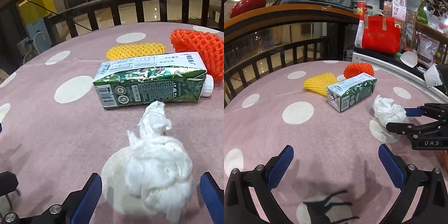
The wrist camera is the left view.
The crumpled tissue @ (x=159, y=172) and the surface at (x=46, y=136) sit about 16.2 centimetres from each other.
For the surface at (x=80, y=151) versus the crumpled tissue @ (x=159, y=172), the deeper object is the surface at (x=80, y=151).
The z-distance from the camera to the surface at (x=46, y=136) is 21.2 centimetres.
